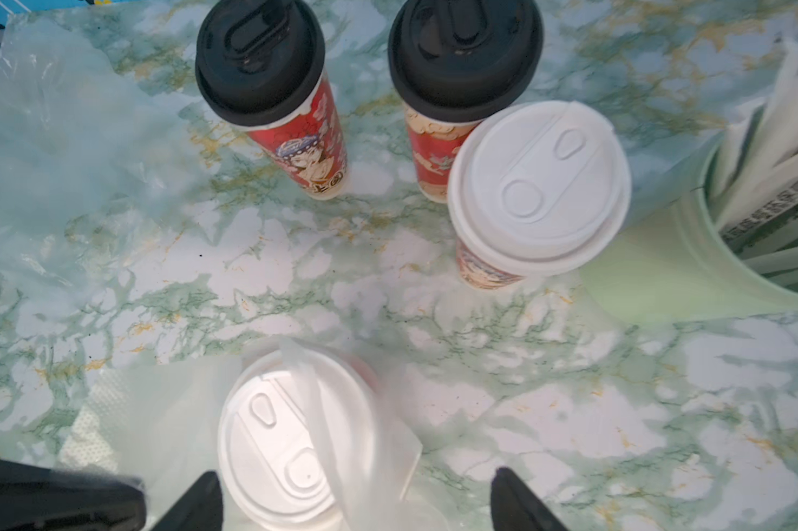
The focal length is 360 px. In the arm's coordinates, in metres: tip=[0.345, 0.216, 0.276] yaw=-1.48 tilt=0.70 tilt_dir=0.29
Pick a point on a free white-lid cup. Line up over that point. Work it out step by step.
Free white-lid cup: at (537, 186)
Going straight down, the gripper lands at: (377, 433)
Error right in the picture ≈ 0.084 m
Error up in the picture ≈ 0.117 m
Picture right, in the arm's axes = (cos(yaw), sin(yaw)) = (cos(-1.48), sin(-1.48)) = (0.091, -0.996)
Picture up, in the arm's axes = (-sin(yaw), cos(yaw)) = (0.996, 0.091)
Move = error right × picture right + error up × picture up = 0.084 × (0.091, -0.996) + 0.117 × (0.996, 0.091) = (0.124, -0.073) m
New position = tip + move = (0.345, 0.216) + (0.124, -0.073) = (0.469, 0.143) m
Distance to move = √(0.124² + (-0.073)²) = 0.144 m
Lined up to begin with (within 0.02 m)? 0.144 ≥ 0.02, so no
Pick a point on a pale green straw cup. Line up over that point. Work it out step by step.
Pale green straw cup: at (684, 270)
Going straight down, the gripper lands at: (377, 433)
Error right in the picture ≈ 0.182 m
Error up in the picture ≈ 0.087 m
Picture right, in the arm's axes = (cos(yaw), sin(yaw)) = (cos(-1.48), sin(-1.48)) = (0.091, -0.996)
Picture up, in the arm's axes = (-sin(yaw), cos(yaw)) = (0.996, 0.091)
Move = error right × picture right + error up × picture up = 0.182 × (0.091, -0.996) + 0.087 × (0.996, 0.091) = (0.103, -0.173) m
New position = tip + move = (0.345, 0.216) + (0.103, -0.173) = (0.448, 0.043) m
Distance to move = √(0.103² + (-0.173)²) = 0.201 m
Lined up to begin with (within 0.02 m)? 0.201 ≥ 0.02, so no
